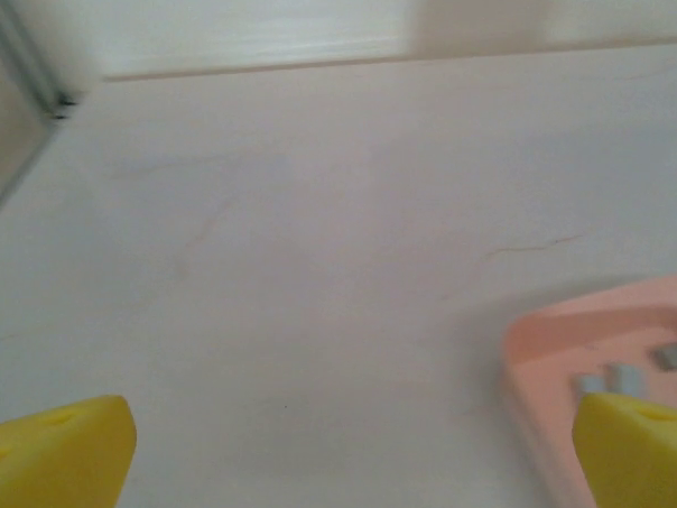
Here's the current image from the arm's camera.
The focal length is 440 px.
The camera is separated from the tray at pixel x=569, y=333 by 24 centimeters.
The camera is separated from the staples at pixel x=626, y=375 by 23 centimeters.
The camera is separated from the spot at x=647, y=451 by 7 centimeters.
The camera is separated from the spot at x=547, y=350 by 25 centimeters.
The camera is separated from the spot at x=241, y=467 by 23 centimeters.
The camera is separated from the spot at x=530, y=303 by 27 centimeters.
